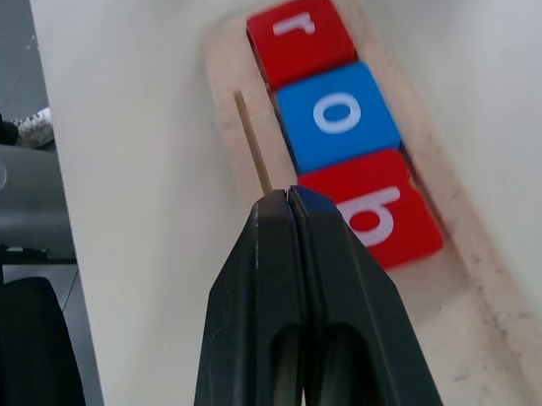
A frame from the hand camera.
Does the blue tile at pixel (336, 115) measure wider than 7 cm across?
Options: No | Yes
No
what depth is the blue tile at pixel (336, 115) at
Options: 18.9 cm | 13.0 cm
13.0 cm
